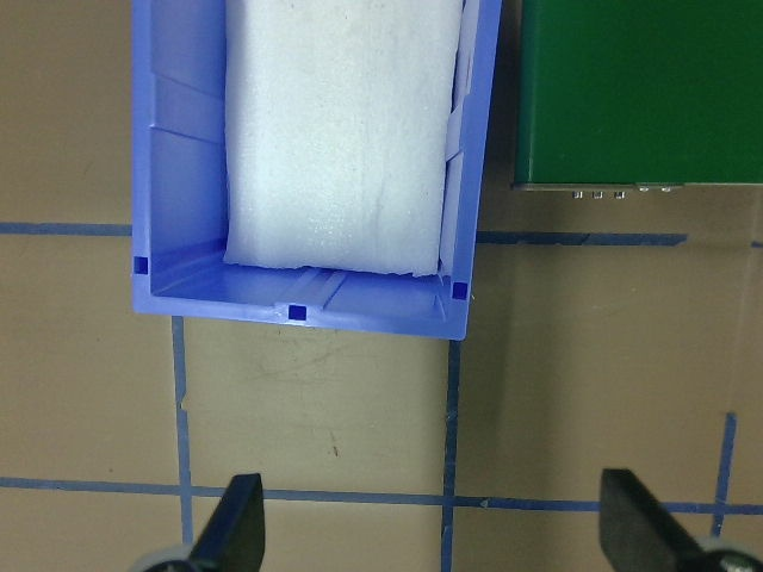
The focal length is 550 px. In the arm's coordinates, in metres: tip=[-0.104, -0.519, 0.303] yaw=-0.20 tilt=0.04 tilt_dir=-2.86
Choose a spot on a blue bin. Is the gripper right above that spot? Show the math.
Blue bin: at (181, 277)
Spot straight below the gripper: (414, 307)
Error right in the picture: about -0.153 m
Error up in the picture: about 0.041 m
Picture right, in the arm's axes = (cos(yaw), sin(yaw)) = (cos(-0.20), sin(-0.20)) = (0.980, -0.199)
Picture up, in the arm's axes = (-sin(yaw), cos(yaw)) = (0.199, 0.980)
Move = error right * picture right + error up * picture up = -0.153 * (0.980, -0.199) + 0.041 * (0.199, 0.980) = (-0.142, 0.071) m
Target = tip + move = (-0.104, -0.519) + (-0.142, 0.071) = (-0.246, -0.448) m
Length of the move = sqrt((-0.142)^2 + 0.071^2) = 0.159 m
Lined up (within 0.02 m)? 0.159 >= 0.02, so no
